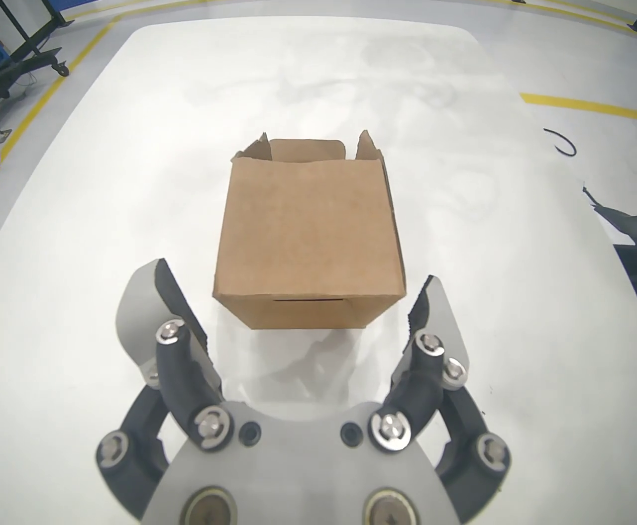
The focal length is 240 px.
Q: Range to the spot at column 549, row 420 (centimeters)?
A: That's 13.9 centimeters.
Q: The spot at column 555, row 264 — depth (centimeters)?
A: Looks like 18.8 centimeters.
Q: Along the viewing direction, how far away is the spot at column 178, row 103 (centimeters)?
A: 28.0 centimeters, roughly.
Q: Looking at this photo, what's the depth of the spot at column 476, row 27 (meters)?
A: It's roughly 1.566 meters from the lens.
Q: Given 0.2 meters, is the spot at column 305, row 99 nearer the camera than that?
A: no
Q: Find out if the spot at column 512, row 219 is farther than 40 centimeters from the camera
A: no
